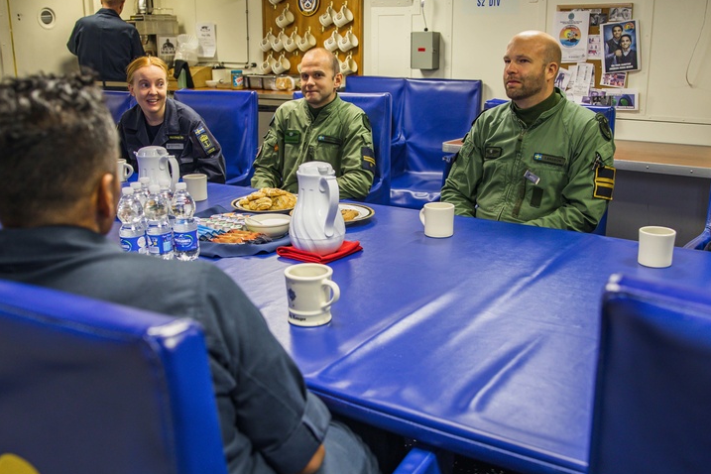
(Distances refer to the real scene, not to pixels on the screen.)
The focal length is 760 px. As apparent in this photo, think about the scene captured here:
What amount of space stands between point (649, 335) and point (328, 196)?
1.26 meters

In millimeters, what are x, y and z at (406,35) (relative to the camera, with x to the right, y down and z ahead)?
(364, -1434, 5431)

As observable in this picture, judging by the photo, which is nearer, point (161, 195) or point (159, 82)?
point (161, 195)

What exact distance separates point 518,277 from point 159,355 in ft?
4.14

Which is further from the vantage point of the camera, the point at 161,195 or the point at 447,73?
the point at 447,73

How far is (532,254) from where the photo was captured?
78.1 inches

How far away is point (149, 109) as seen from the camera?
10.9 feet

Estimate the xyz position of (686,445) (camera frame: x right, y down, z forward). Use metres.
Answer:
(0.32, 0.20, 0.70)

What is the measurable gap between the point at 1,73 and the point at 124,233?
19.1 ft

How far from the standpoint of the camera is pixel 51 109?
0.89 metres

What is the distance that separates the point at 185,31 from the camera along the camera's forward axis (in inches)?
284

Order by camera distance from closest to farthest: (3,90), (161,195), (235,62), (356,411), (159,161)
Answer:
1. (3,90)
2. (356,411)
3. (161,195)
4. (159,161)
5. (235,62)

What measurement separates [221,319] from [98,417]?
0.21 metres

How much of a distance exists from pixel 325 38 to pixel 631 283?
18.7 ft

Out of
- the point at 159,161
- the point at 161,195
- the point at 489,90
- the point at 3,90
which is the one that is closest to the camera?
the point at 3,90

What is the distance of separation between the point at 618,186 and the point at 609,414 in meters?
3.25

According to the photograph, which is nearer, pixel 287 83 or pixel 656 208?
pixel 656 208

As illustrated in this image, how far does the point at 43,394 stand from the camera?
74 cm

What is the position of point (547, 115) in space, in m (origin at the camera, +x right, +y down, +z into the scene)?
(0.68, -0.43, 2.67)

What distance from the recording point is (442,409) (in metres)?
1.16

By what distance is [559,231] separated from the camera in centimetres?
222

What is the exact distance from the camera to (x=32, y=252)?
888 millimetres

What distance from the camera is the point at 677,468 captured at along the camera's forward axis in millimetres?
711
